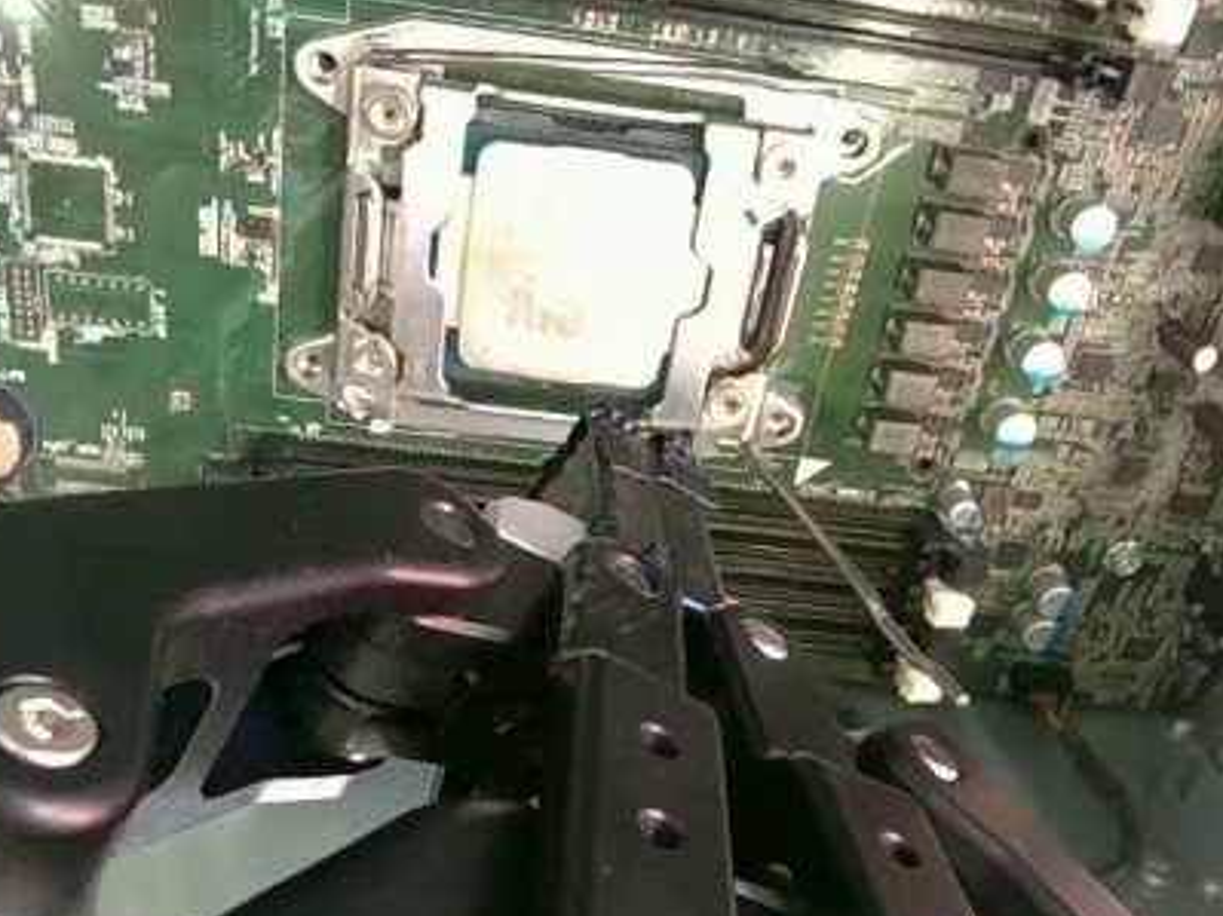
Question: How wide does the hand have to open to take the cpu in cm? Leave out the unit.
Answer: 4.5

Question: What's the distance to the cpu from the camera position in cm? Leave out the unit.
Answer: 22.0

